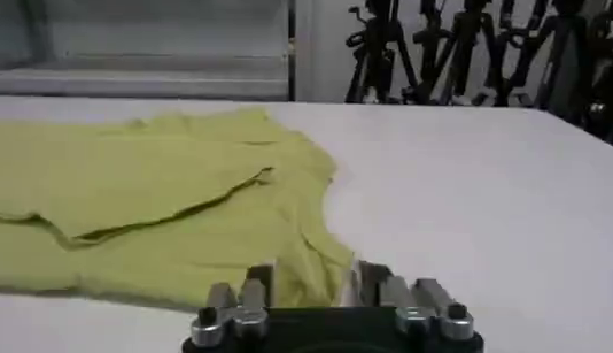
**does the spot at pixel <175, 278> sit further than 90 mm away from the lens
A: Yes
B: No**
A

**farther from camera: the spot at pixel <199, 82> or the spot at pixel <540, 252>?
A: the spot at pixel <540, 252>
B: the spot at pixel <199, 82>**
B

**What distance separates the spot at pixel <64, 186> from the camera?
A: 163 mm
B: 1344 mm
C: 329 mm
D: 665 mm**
C

